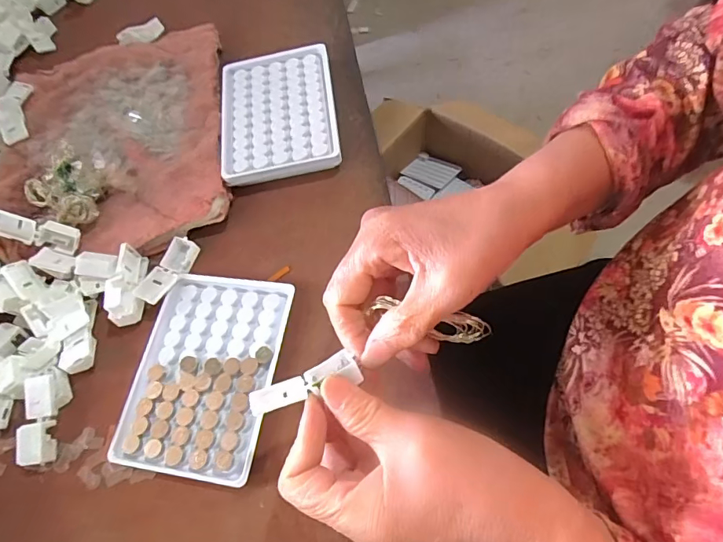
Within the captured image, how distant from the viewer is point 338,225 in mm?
352

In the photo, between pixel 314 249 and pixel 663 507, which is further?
pixel 314 249

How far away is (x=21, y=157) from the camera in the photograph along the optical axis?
40.6 centimetres

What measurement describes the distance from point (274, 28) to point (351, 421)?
41.2 centimetres

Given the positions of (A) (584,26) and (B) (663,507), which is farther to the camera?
(A) (584,26)

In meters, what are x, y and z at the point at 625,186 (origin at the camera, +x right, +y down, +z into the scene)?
(0.150, -0.048, 0.264)

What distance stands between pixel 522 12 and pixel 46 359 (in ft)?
5.20

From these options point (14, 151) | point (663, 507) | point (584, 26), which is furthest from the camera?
point (584, 26)

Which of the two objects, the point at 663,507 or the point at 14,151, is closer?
the point at 663,507

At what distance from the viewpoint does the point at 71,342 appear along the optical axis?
323 mm

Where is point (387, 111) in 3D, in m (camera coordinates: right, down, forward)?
(0.061, -0.381, 1.110)

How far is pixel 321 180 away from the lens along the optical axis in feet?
1.21

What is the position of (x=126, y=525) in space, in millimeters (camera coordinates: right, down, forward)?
(-141, 153, 280)

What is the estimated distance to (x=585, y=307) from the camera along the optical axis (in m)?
0.31

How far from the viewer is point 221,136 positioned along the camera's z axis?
1.258 feet

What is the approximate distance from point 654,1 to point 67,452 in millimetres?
1828

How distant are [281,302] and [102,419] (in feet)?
0.46

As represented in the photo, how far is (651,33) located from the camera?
1.40 metres

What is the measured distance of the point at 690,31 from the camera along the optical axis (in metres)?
0.29

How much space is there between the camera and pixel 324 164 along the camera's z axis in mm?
363

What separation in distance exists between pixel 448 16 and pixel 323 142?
1.33 m

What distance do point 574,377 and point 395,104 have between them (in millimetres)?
942

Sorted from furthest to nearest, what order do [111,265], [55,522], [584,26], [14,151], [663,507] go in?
[584,26]
[14,151]
[111,265]
[55,522]
[663,507]
